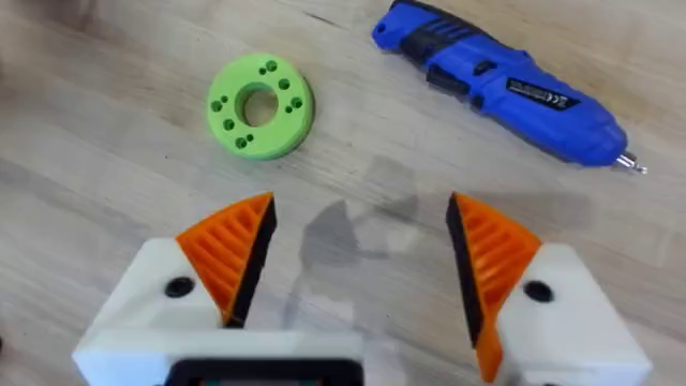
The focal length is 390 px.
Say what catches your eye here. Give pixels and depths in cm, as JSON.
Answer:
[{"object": "green disc", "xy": [259, 106], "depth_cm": 34.5}]

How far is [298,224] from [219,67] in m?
0.16

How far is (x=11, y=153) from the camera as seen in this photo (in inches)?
14.72

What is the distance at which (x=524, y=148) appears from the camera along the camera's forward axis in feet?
1.05

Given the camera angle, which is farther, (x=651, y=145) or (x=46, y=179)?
(x=46, y=179)

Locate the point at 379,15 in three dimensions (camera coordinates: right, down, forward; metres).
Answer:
(0.028, -0.150, 0.341)

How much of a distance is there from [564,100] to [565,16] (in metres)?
0.11

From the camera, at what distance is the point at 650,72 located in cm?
31.4

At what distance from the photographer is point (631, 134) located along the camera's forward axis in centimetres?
31.3

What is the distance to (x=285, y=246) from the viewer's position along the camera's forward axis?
1.112 ft

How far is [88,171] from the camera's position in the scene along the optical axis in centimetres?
36.4

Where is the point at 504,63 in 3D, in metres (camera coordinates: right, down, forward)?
(0.109, -0.087, 0.274)

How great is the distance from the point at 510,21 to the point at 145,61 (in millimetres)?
327

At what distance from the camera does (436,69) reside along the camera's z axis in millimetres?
295

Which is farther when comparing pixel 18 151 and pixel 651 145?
pixel 18 151

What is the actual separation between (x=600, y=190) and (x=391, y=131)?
173mm

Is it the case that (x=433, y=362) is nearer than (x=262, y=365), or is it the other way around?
(x=262, y=365)

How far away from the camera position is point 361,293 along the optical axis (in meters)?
0.33
